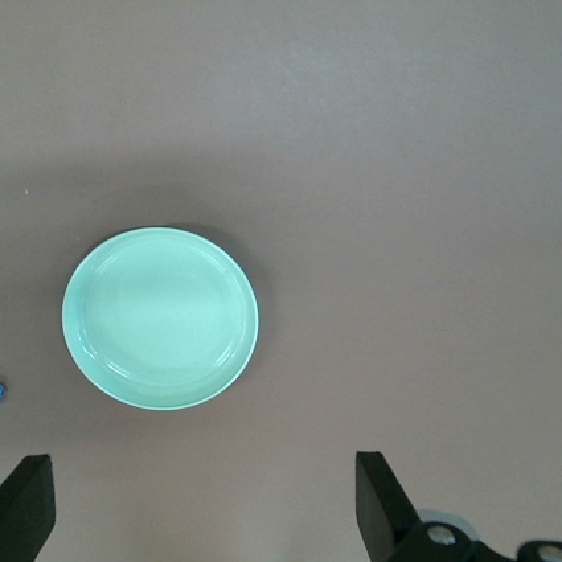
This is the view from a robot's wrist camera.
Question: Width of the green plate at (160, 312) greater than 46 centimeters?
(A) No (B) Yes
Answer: A

